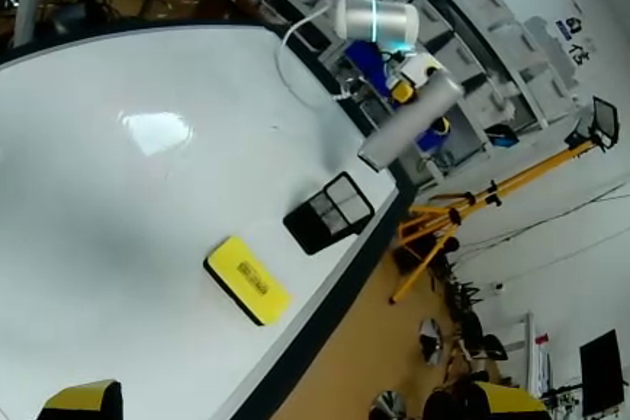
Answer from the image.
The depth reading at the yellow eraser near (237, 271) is 35.3 centimeters.
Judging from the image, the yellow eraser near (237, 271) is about 11.1 centimeters long.
